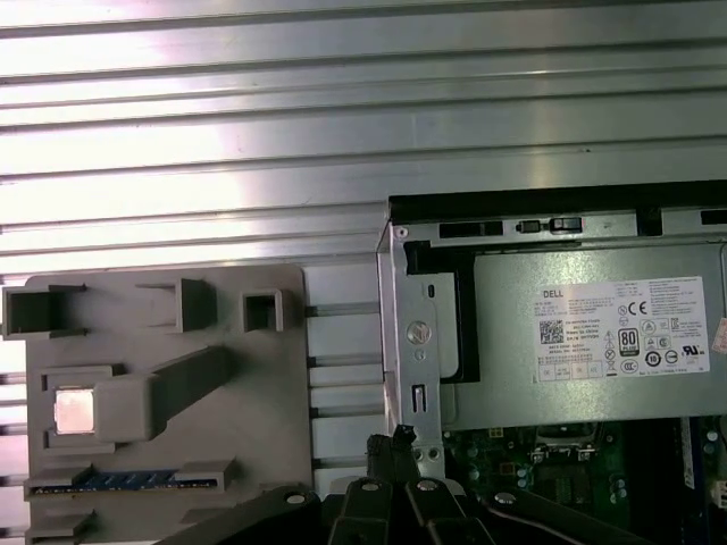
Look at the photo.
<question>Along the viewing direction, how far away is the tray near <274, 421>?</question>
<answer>34.8 centimetres</answer>
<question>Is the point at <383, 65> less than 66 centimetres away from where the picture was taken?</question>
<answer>yes</answer>
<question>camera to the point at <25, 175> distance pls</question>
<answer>36.2 centimetres</answer>
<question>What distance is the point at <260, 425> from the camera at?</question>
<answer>34.8 centimetres</answer>
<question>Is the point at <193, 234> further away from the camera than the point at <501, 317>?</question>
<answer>yes</answer>
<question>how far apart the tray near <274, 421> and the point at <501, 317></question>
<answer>22.0 centimetres</answer>
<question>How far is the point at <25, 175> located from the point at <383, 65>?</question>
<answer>30.4 centimetres</answer>
